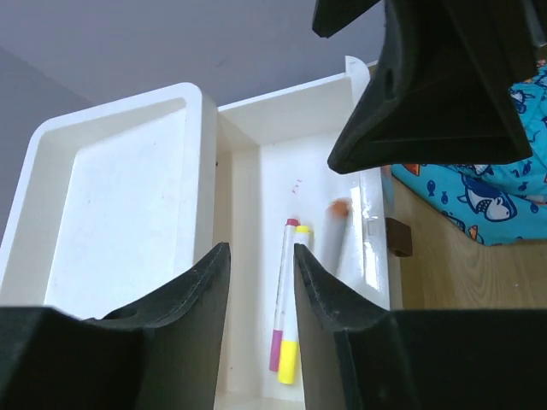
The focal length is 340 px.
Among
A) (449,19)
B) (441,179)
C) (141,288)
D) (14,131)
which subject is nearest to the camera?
(449,19)

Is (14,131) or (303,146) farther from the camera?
(14,131)

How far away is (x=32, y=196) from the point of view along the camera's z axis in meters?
0.313

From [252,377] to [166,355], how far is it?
0.232 metres

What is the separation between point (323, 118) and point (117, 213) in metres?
0.198

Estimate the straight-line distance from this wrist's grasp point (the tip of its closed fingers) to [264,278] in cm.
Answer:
14.9

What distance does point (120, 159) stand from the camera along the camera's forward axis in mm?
314

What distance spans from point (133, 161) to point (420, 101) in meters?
0.262

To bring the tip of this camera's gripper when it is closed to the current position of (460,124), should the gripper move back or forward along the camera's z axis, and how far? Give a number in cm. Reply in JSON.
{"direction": "back", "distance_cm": 3.4}

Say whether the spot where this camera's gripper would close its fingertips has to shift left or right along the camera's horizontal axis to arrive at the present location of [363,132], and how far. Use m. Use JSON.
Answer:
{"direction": "right", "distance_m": 0.040}

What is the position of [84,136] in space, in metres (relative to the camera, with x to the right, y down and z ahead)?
(-0.194, -0.074, 0.335)

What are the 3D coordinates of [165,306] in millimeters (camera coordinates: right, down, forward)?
(-26, 23, 80)

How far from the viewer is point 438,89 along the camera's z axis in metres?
0.102

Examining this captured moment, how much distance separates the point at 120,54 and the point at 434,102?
0.556 metres

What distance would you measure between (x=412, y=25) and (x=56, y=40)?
23.44 inches

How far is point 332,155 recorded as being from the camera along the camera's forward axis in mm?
159

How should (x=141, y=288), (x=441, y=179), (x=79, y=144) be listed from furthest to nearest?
(x=441, y=179) > (x=79, y=144) > (x=141, y=288)

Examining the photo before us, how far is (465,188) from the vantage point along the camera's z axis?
14.40 inches

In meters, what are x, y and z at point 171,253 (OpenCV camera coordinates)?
(-0.078, 0.033, 0.250)

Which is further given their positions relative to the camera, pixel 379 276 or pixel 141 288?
pixel 141 288

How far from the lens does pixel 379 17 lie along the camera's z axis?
492 millimetres

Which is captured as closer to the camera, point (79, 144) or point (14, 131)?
point (79, 144)

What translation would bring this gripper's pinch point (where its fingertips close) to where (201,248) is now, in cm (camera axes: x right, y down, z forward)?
(-4.6, 0.9, 8.6)

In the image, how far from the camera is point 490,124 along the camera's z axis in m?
0.109

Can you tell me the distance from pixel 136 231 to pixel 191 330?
0.211 m

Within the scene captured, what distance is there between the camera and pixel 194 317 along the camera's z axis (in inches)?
3.44

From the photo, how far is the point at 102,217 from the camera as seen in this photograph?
300 millimetres
